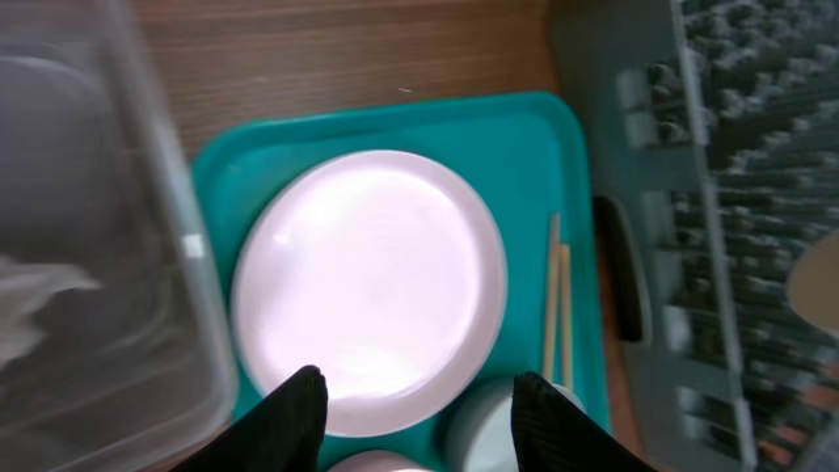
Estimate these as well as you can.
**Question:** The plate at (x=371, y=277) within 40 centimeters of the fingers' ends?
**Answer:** yes

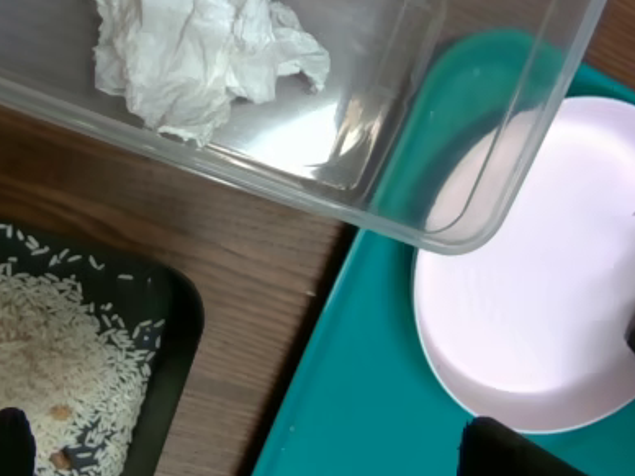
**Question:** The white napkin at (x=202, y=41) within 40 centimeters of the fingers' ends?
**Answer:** yes

